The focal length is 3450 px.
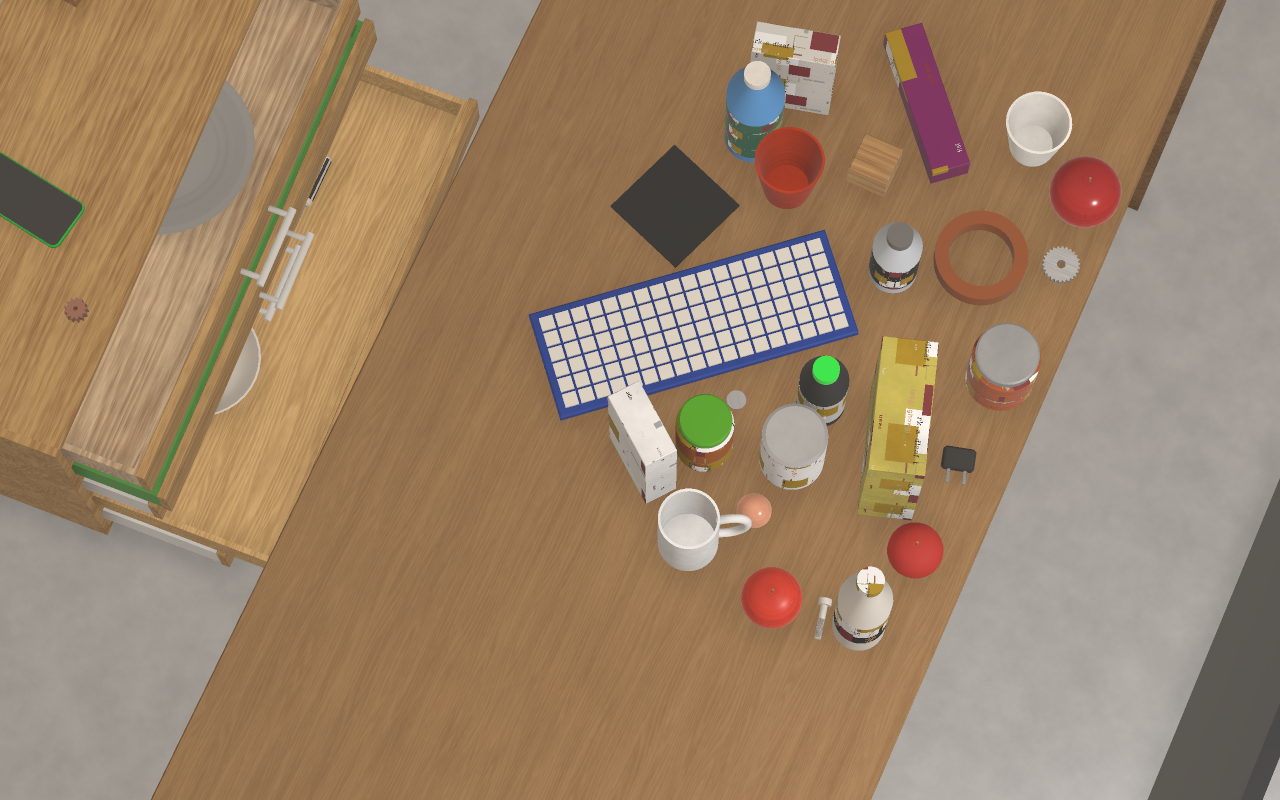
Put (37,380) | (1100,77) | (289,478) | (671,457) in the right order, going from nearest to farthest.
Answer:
(671,457), (1100,77), (37,380), (289,478)

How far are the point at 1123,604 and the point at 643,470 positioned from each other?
1239 mm

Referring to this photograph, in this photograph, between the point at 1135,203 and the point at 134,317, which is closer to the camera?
the point at 134,317

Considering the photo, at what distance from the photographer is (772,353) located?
3.960 m

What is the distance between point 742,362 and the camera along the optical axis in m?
3.957

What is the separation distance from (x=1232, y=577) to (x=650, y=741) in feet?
4.184

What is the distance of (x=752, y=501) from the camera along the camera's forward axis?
3.888m

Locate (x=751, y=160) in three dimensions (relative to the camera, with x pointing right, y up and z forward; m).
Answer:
(0.130, 0.280, 4.031)

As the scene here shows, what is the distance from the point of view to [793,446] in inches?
150.83

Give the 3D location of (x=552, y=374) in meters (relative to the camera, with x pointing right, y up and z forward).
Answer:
(-0.100, 0.029, 3.954)

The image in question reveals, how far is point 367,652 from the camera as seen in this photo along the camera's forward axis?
152.87 inches

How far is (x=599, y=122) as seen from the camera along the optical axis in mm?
4051

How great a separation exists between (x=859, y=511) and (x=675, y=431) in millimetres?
228

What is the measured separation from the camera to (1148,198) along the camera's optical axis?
497.4 cm

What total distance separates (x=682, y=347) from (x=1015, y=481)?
3.406ft

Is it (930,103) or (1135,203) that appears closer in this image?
(930,103)

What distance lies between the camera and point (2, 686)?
4.790 metres

